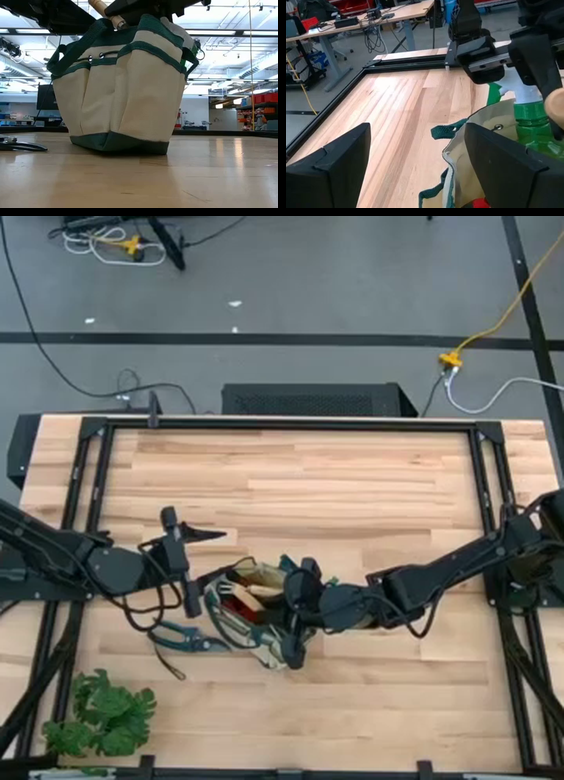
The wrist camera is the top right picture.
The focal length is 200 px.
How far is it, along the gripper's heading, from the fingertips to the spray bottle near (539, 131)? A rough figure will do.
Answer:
7 cm
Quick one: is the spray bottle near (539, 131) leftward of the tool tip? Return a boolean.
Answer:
false
